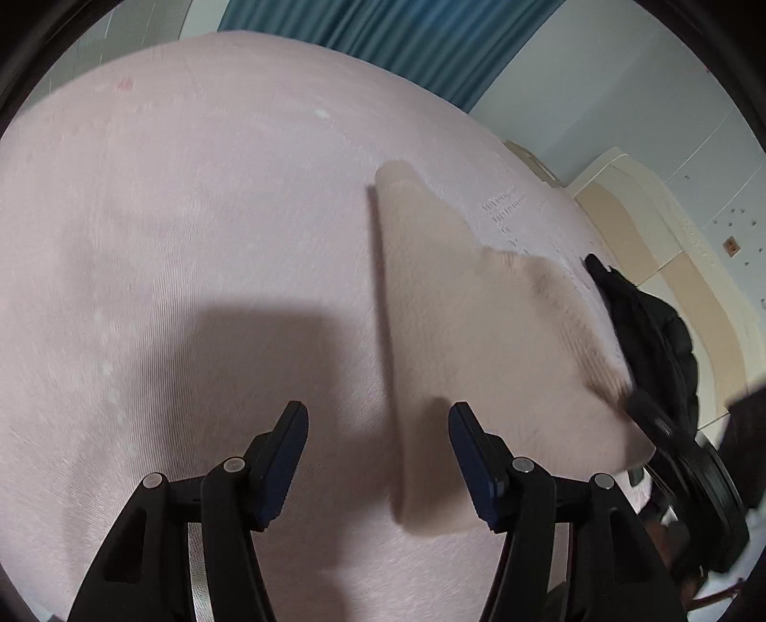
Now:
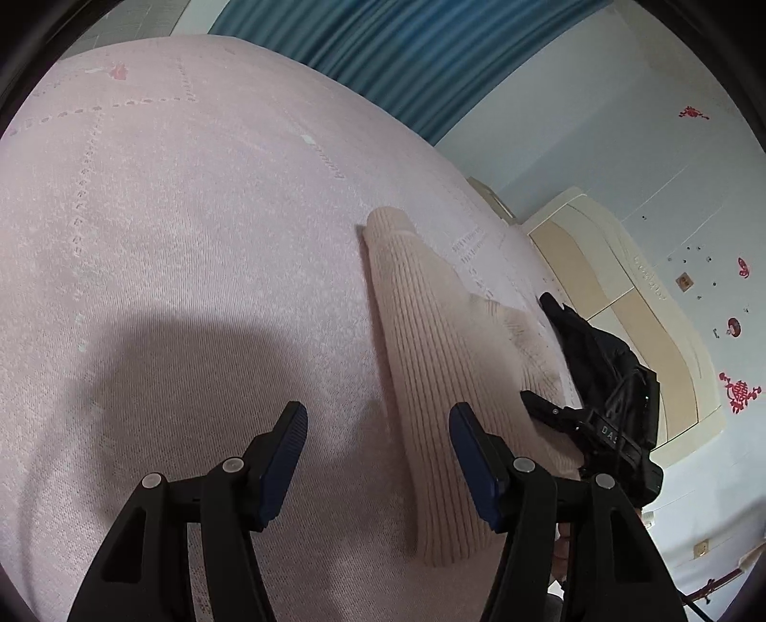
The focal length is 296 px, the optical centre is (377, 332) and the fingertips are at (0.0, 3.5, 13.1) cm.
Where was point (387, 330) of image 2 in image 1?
[390, 282]
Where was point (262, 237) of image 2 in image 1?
[268, 208]
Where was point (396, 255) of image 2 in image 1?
[399, 206]
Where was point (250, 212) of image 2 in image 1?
[257, 187]
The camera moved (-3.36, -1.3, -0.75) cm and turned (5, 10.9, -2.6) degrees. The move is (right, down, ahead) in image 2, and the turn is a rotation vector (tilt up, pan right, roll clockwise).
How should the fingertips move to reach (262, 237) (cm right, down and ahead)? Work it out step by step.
In image 1: (268, 208)
Lens distortion: large, but it has little effect on this depth
Corrected for the turn = (268, 208) rotated by (-5, -10.9, 2.6) degrees = (209, 221)
Disparity in x = 209 − 262 = -53 px
Pixels from centre = 209 − 377 = -168 px
Depth = (focal length × move right − pixels from centre × move ahead) ÷ disparity = (296 × (-3.36) − (-168) × (-0.75)) ÷ (-53) = (-994.56 − 126) ÷ (-53) = -1120.56 ÷ (-53) = 21.1 cm
Right of the camera ≈ -9.0 cm
Down from the camera ≈ -7.5 cm
From the fingertips = (right, down, depth) − fingertips = (-9.0, -7.5, 21.1) − (0.0, 3.5, 13.1) = (-9.0, -11.0, 8.0) cm
Between the fingers? no
